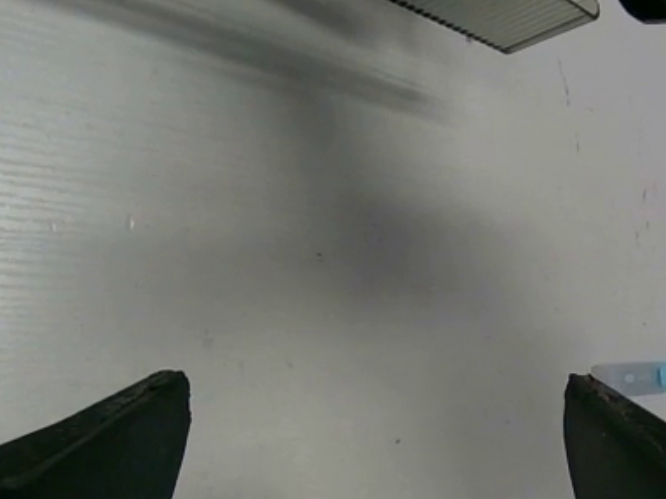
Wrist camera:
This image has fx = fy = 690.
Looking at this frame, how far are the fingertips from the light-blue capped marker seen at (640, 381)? Around 40.2 cm.
